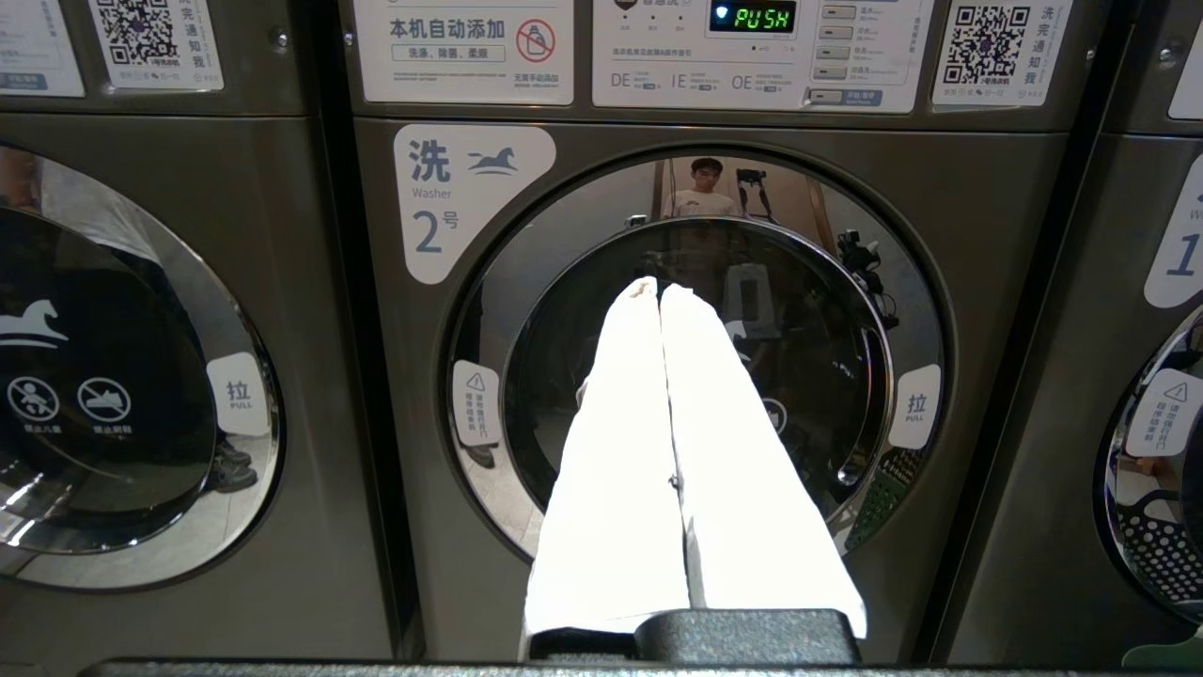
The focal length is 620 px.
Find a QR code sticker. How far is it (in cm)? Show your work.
Location: (996, 43)
Endpoints: (950, 39), (1020, 50)
Apparent size = sqrt((1020 - 950)^2 + (50 - 39)^2) = 71 px
True size: about 6.3 cm
Distance from the camera = focal length * true size / apparent size = 620 * 6.3 / 71 = 55.0 cm
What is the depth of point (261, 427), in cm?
69.4
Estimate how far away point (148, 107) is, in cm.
55.7
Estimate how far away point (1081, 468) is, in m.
0.68
